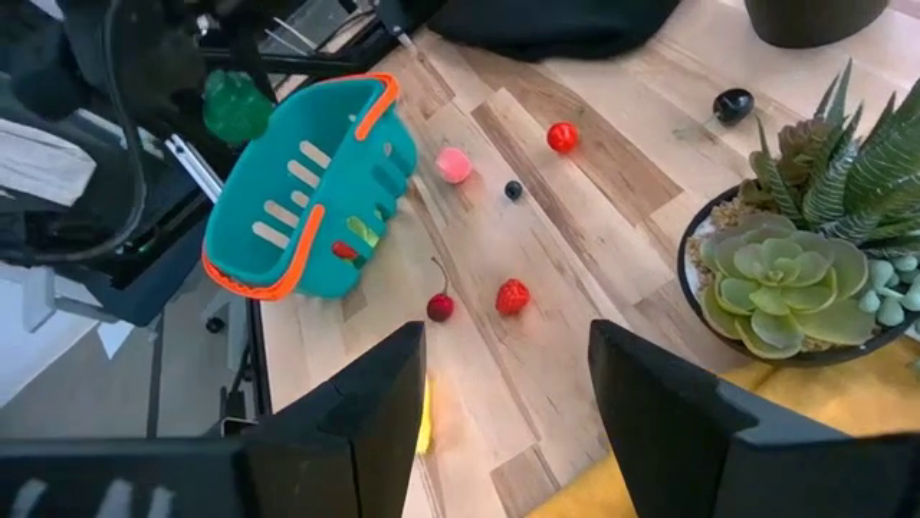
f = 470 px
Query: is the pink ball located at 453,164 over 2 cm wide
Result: yes
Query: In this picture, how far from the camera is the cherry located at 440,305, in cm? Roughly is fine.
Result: 38 cm.
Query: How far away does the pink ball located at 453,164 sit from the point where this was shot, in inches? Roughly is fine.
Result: Somewhere near 17 in.
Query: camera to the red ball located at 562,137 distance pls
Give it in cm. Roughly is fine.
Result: Its depth is about 39 cm.
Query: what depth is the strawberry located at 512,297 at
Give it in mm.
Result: It's about 345 mm away.
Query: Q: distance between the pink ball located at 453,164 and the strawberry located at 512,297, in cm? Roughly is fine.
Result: Roughly 16 cm.
